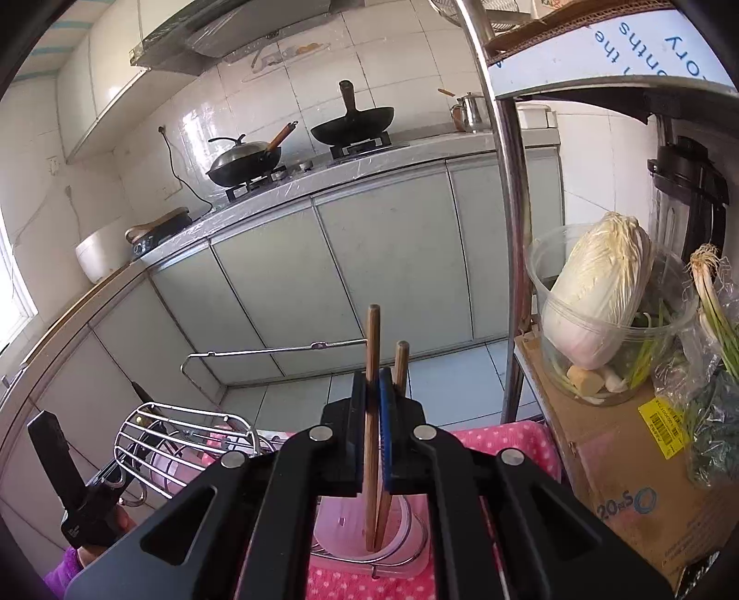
Pick the nearer of the wooden chopstick located at (372,342) and the metal shelf post located at (513,231). Answer: wooden chopstick
Give the depth of pixel (428,396) relative to the camera. Use millimetres. Answer: 977
Depth reading at pixel (197,493)? Use millimetres. Answer: 50
depth check: pixel (417,460) vs pixel (242,228), which is farther Answer: pixel (242,228)
How far is the wooden chopstick located at (372,342) located from the metal shelf post located at (513,231)? Use millimetres. Answer: 307
